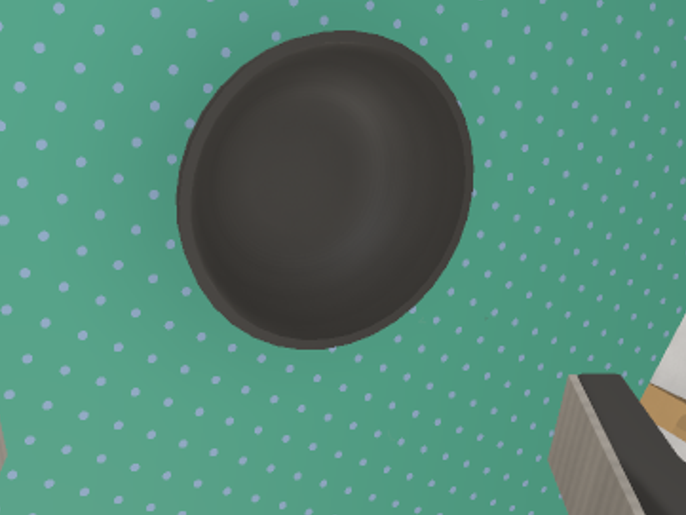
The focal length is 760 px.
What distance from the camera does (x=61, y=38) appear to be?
190 millimetres

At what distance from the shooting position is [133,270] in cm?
21.9

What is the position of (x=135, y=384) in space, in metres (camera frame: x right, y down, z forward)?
(-0.062, 0.038, 0.230)

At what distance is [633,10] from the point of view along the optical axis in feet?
0.903

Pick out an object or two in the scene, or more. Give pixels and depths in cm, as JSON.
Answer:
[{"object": "bowl", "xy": [325, 189], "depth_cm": 23.5}]

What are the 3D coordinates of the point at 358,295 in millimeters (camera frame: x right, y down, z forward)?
(4, 11, 238)

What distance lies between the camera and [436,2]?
237 millimetres

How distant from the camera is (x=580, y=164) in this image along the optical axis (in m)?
0.286

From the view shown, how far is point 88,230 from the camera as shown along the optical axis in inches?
8.23

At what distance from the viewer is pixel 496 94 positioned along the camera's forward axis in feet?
0.849

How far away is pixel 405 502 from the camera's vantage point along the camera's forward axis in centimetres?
29.6

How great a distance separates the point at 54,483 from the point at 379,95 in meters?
0.150
